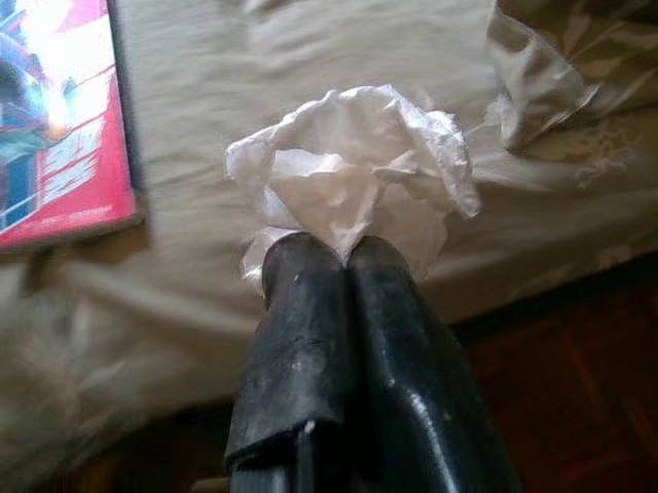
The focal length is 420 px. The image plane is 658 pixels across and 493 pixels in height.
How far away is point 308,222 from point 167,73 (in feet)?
0.806

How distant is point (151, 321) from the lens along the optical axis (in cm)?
23.8

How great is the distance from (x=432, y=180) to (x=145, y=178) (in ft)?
0.674

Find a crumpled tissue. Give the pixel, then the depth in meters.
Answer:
(361, 175), 0.097 meters

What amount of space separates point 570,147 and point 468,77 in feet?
0.268

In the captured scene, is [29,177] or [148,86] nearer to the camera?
[29,177]

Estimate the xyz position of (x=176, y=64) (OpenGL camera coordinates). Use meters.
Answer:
(-0.108, 0.123, -0.290)

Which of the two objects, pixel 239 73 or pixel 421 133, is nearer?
pixel 421 133

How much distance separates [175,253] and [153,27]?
0.176m

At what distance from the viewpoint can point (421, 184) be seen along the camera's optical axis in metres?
0.101

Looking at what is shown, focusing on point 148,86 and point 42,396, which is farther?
point 148,86

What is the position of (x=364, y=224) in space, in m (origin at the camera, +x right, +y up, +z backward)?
(0.008, 0.004, -0.094)

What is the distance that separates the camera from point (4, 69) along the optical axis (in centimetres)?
27.1

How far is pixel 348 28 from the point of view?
1.000 feet

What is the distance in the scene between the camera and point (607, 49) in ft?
0.872

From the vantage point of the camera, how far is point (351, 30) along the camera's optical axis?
0.304 metres

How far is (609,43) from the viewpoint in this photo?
266mm

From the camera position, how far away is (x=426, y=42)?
29.8 cm
